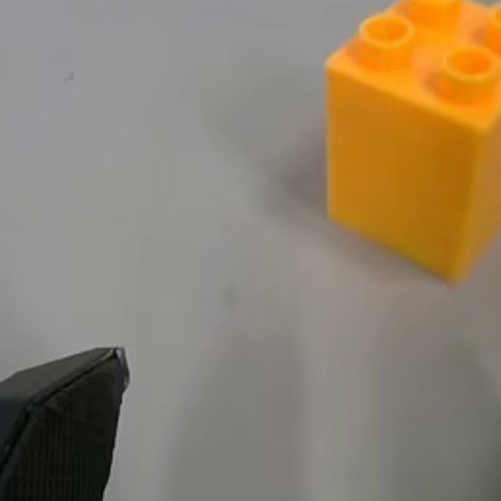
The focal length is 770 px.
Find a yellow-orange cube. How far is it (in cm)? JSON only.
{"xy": [441, 90], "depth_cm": 12.7}
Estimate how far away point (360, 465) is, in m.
0.129
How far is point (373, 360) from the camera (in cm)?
14.2
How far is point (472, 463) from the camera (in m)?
0.129
